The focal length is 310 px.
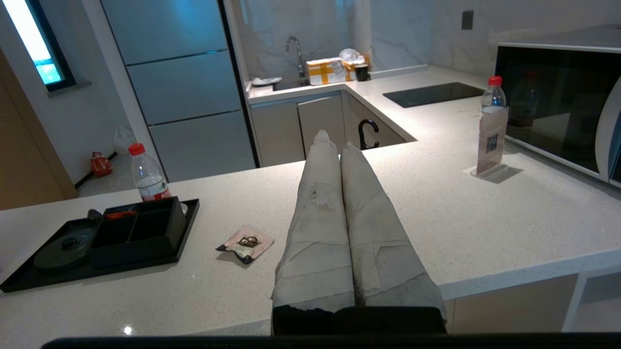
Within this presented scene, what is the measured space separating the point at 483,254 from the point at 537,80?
1.800 ft

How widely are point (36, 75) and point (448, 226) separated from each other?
3836 mm

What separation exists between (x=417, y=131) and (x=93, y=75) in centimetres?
429.4

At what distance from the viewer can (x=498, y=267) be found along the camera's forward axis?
0.544 m

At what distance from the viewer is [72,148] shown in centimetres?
322.5

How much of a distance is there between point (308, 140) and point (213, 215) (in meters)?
1.520

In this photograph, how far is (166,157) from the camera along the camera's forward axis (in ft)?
6.960

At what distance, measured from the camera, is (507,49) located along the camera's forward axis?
898 millimetres

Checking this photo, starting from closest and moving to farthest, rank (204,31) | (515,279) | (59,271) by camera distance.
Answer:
(515,279), (59,271), (204,31)

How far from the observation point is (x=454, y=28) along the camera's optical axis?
71.10 inches

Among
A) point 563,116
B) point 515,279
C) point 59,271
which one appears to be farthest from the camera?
point 563,116

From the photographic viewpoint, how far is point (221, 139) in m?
2.129

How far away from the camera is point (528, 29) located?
4.350 feet

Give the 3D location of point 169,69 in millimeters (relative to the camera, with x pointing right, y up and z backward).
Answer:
(-875, 653, -1900)

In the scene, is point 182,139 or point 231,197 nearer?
point 231,197

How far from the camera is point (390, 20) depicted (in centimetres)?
199.4

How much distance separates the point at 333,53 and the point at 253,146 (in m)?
1.060

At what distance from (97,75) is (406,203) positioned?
450.1 centimetres

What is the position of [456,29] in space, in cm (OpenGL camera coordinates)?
(82.2, 84.7, -179.8)

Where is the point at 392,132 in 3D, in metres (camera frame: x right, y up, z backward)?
(0.336, 0.189, -1.337)

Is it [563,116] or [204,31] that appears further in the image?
[204,31]

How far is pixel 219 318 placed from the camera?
51.6cm

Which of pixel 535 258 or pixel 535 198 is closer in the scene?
pixel 535 258
